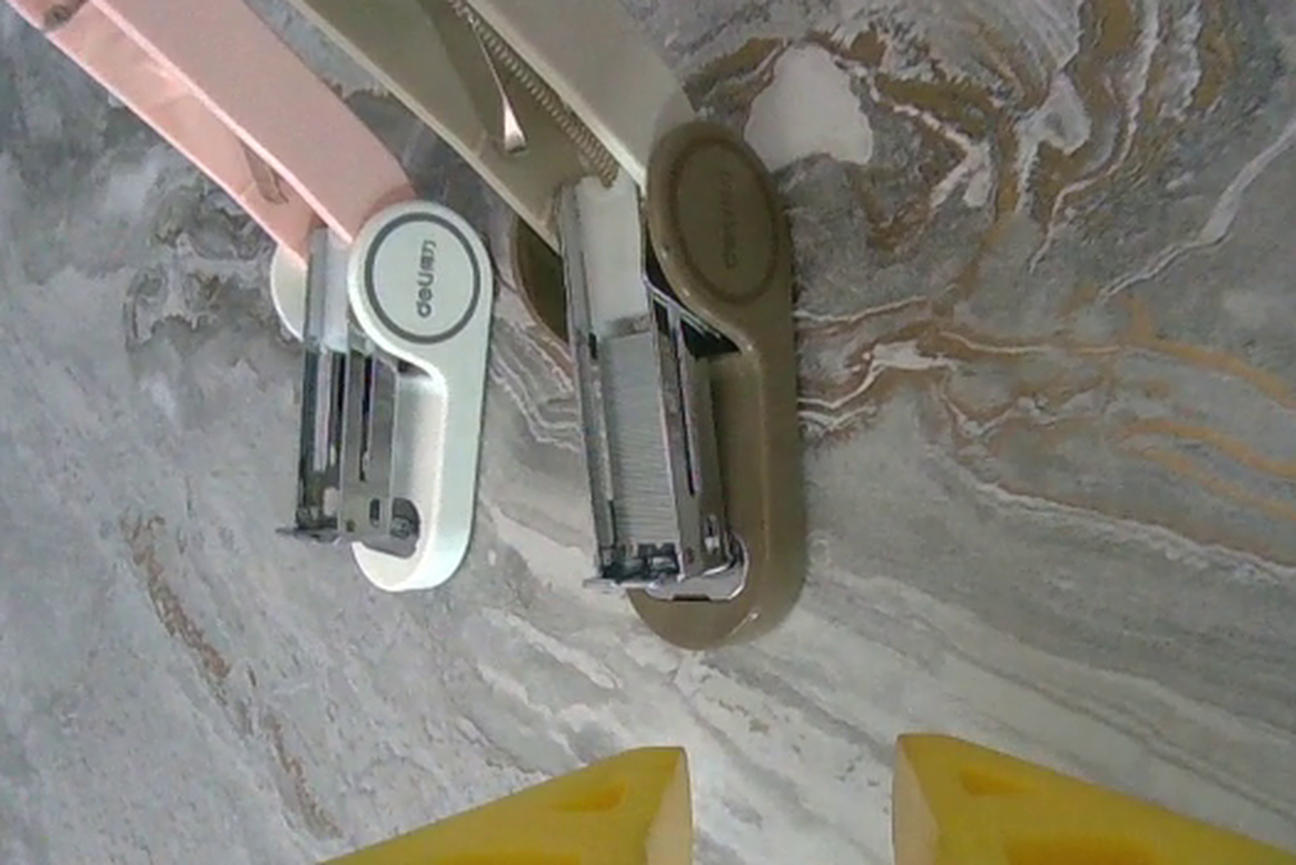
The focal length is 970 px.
**Question:** How far should the jaws open to grab the round badge seen at 420,274, in millimetres?
**Answer:** 19 millimeters

